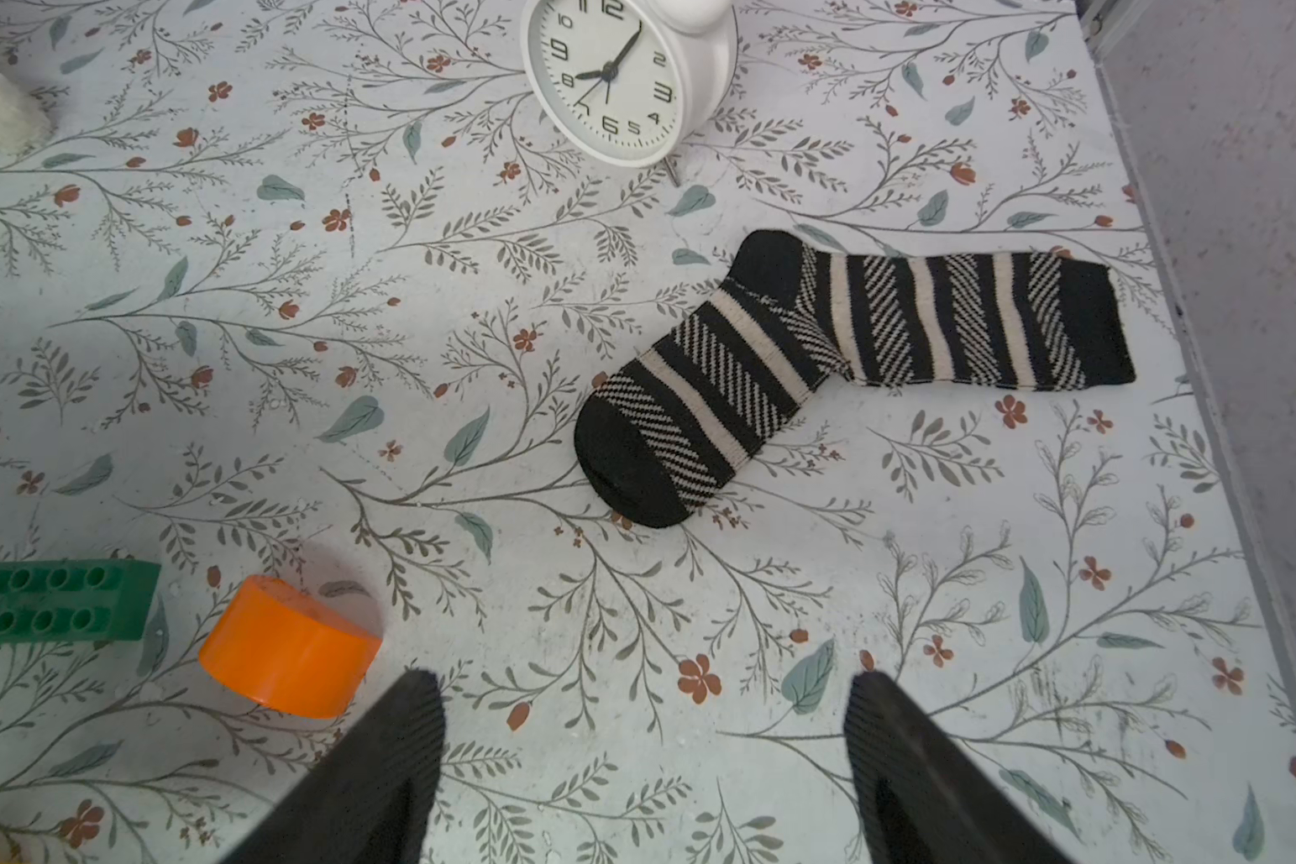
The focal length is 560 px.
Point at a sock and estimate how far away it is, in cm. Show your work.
Location: (1010, 321)
Edge pixels: (578, 421), (1085, 262)
Apparent size = √((1085 - 578)² + (421 - 262)²) = 531 px
Actual size ≈ 30.1 cm
Distance from the camera = focal length × actual size / apparent size = 560 × 30.1 / 531 = 31.7 cm
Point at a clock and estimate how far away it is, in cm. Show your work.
Location: (629, 27)
Edge pixels: (520, 29), (736, 29)
Apparent size = 736 - 520 = 216 px
Actual size ≈ 11.4 cm
Distance from the camera = focal length × actual size / apparent size = 560 × 11.4 / 216 = 29.6 cm
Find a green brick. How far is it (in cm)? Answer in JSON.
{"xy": [36, 600], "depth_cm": 24.5}
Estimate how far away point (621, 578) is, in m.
0.268
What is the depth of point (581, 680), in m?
0.252
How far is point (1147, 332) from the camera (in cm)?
31.8
